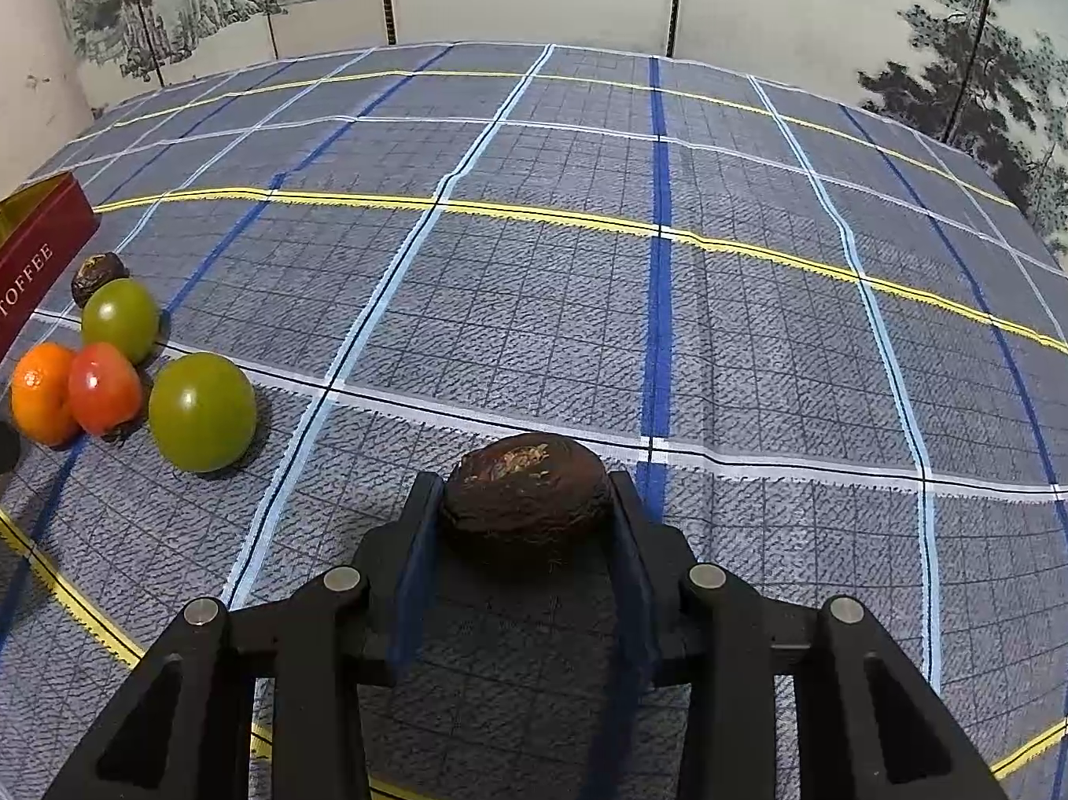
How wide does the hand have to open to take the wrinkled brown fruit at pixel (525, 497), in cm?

3.9

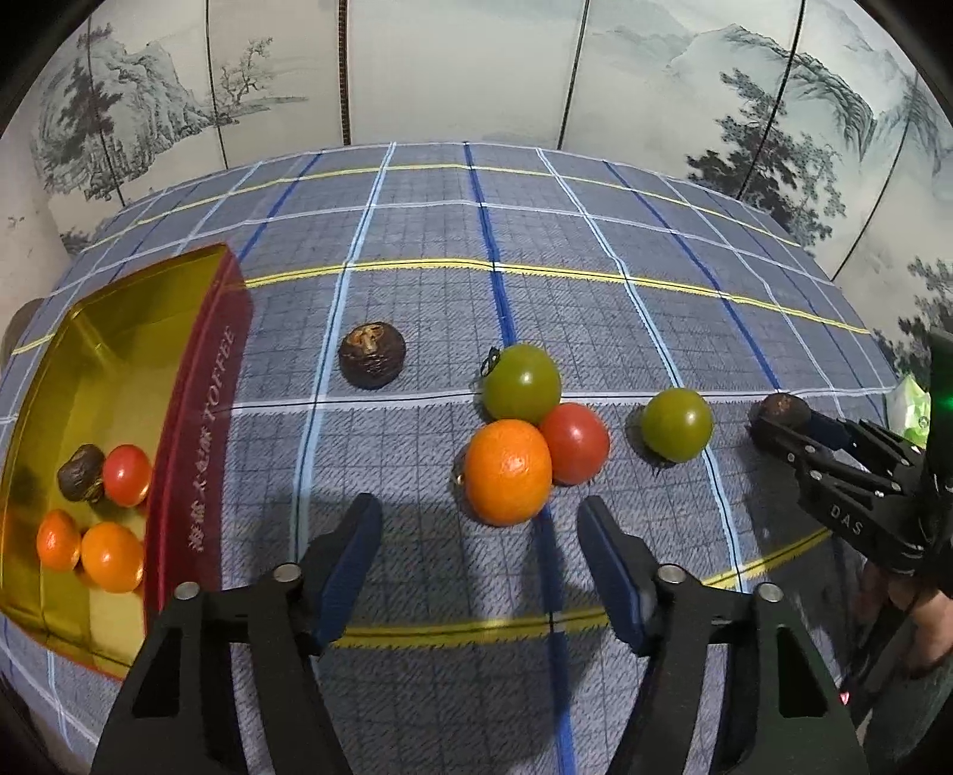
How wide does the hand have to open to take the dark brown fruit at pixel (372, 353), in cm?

3.5

